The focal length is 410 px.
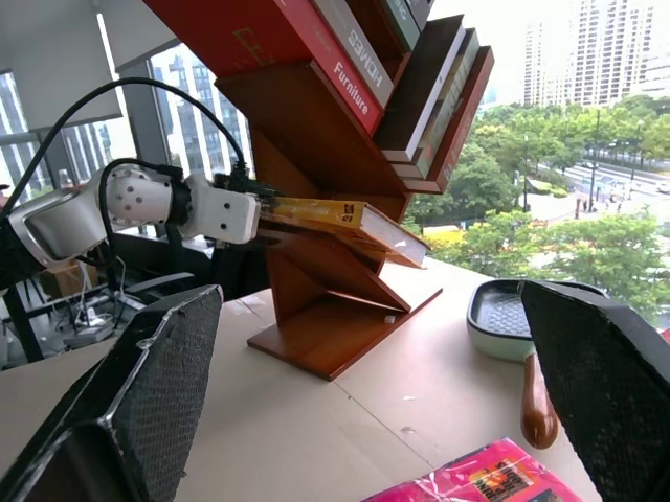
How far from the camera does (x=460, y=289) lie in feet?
2.11

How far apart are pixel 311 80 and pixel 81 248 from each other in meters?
0.24

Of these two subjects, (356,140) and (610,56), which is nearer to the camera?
(356,140)

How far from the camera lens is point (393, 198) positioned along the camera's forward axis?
509mm

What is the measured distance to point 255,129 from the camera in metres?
0.45

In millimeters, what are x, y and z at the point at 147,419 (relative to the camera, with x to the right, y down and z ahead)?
(-28, 26, 64)

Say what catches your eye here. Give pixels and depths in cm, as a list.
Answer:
- book (345, 217): 34.9 cm

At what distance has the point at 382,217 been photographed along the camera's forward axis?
359 mm

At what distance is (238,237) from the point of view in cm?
37.1

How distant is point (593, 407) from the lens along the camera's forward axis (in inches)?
2.88

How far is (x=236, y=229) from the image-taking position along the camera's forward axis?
370 mm

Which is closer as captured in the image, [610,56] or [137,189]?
[137,189]

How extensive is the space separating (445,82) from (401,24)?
73mm

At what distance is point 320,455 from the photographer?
14.43 inches

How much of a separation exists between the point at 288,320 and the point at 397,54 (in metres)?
0.38

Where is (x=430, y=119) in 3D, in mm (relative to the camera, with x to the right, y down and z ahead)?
(105, -136, 427)
